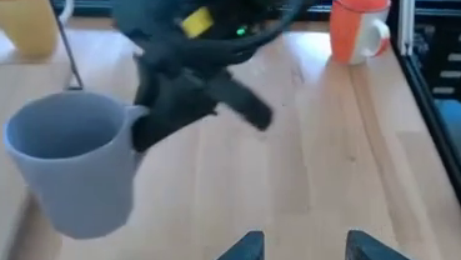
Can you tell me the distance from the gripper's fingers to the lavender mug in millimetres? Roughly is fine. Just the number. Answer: 220
